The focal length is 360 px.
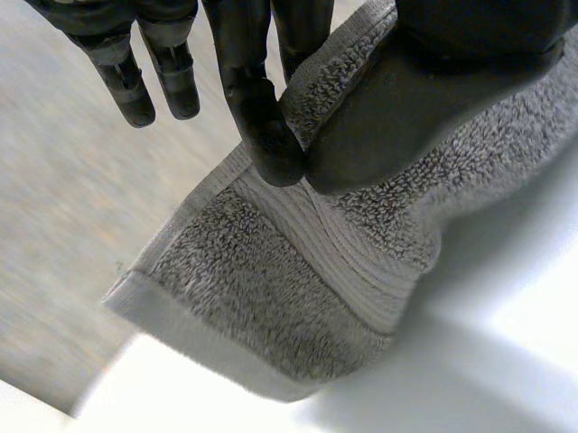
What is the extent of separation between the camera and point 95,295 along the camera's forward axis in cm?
57.9

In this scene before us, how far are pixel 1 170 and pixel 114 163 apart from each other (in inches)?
5.95

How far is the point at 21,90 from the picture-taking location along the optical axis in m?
0.520

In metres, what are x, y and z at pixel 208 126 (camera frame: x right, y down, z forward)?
(-0.146, -0.166, 0.632)

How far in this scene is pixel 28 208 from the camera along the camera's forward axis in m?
0.534

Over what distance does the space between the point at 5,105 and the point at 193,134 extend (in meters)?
0.270

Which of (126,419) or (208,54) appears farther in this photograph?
(208,54)

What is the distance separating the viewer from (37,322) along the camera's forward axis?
0.549 metres

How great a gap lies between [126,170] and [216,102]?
19.6 centimetres

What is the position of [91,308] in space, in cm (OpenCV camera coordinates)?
(-32.6, 14.7, 57.8)

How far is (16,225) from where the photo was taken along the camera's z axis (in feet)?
1.737

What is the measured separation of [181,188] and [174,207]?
0.110ft

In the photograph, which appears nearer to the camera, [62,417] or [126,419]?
[126,419]

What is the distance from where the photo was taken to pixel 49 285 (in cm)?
55.2

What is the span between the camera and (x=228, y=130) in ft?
2.123

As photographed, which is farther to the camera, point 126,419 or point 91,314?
point 91,314

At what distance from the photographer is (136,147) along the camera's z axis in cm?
58.8
